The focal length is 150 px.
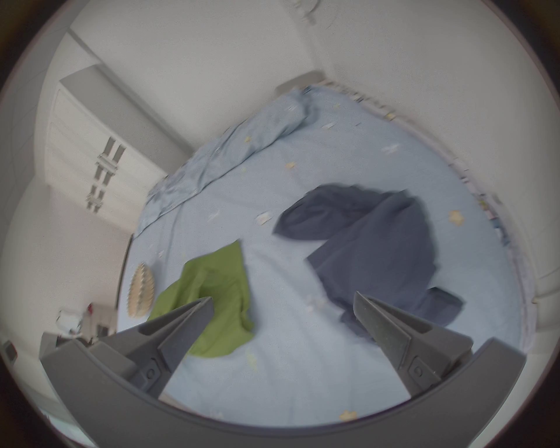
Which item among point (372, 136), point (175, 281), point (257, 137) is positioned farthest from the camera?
point (257, 137)

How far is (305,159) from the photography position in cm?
45.1

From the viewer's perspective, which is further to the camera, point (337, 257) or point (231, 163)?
point (231, 163)

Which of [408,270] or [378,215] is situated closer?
[408,270]

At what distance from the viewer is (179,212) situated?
0.708 meters

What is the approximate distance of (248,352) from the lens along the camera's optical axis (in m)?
0.267

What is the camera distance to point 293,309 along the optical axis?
27.6cm

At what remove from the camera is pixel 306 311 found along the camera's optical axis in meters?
0.263

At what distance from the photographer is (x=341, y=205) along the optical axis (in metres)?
0.305

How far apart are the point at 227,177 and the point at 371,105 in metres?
0.667

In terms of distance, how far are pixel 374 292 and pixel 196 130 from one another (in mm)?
1880

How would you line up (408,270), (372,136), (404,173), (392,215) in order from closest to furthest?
(408,270) < (392,215) < (404,173) < (372,136)

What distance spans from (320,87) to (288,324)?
1.094 meters

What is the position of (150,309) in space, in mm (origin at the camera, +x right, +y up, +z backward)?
(-576, -378, -488)

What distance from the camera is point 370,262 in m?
0.180

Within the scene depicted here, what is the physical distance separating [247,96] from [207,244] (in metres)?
1.426

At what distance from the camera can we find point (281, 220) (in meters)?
0.367

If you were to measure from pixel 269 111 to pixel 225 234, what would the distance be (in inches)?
23.14

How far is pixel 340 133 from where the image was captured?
44.2 cm

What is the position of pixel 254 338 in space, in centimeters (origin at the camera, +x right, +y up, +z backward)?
(-5.4, -24.8, -27.8)

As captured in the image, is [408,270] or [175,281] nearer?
[408,270]

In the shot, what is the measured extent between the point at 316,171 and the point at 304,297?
32.8cm

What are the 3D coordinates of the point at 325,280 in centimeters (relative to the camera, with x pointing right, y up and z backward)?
(7.1, -8.6, -22.1)
